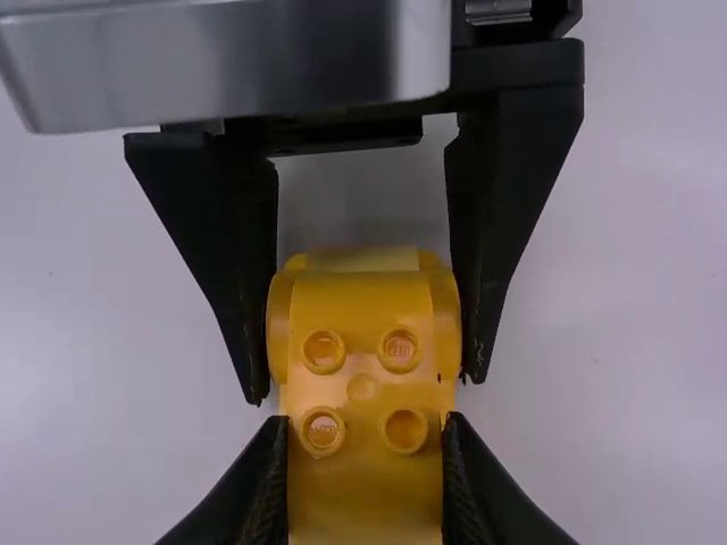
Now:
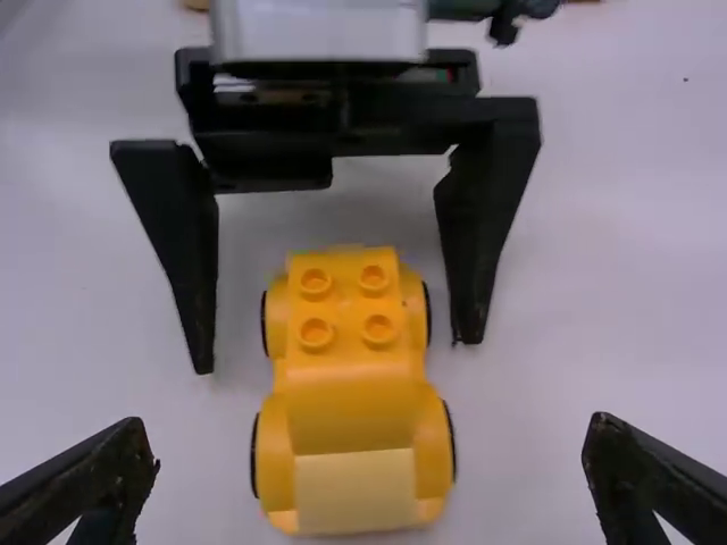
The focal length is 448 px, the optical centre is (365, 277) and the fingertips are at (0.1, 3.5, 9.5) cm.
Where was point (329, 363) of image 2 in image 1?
[342, 473]
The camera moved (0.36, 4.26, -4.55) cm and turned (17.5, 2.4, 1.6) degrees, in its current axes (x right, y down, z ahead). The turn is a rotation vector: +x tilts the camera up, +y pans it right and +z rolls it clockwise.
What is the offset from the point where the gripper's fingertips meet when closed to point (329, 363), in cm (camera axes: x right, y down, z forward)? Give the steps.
In image 1: (342, 473)
Lens distortion: small
With the camera's turn undone = (342, 473) rotated by (-17.5, -2.4, -1.6) degrees = (325, 670)
Shift in y = 670 - 363 = 307 px
Pixels from centre = 670 - 277 = 393 px
Depth = (focal length * move down - pixels from centre * move ahead) / shift = (448 * 4.26 - 393 * (-4.55)) / 307 = (1908.48 - (-1788.15)) / 307 = 3696.63 / 307 = 12.0 cm
Right of the camera = (x - centre x) * depth / focal length = (329 - 365) * 12.0 / 448 = -1.0 cm
Down from the camera = (y - centre y) * depth / focal length = (363 - 277) * 12.0 / 448 = 2.3 cm
Offset = (right, down, depth) - fingertips = (-1.0, 2.3, 12.0) - (0.1, 3.5, 9.5) = (-1.1, -1.2, 2.5) cm
Would the fingertips close on that exact spot? no
